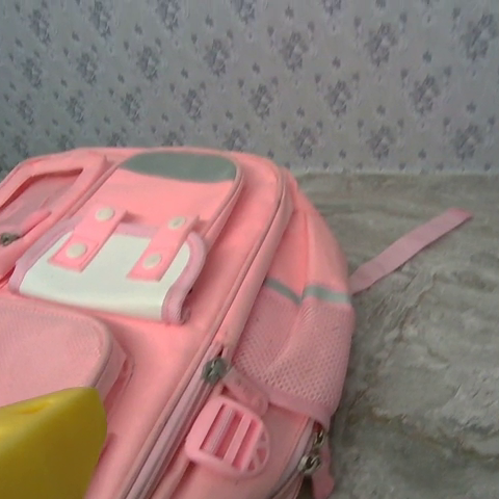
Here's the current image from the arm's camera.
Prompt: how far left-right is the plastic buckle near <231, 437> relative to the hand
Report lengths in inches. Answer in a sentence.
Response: Relative to the jaws, the side-to-side position of the plastic buckle near <231, 437> is 1.4 inches to the left.

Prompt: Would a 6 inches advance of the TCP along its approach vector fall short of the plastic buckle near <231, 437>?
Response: No.

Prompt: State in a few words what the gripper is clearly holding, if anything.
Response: Nothing that can be seen.

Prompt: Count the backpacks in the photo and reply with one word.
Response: One

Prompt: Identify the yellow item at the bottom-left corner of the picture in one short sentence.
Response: It looks like a yellow finger of the gripper.

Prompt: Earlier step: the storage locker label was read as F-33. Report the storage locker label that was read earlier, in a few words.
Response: Locker label F-33

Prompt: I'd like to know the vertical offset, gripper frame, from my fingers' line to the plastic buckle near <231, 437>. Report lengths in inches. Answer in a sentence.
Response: On the wrist cam picture, the plastic buckle near <231, 437> is away from where the fingers aim, vertically, by 3.9 inches down.

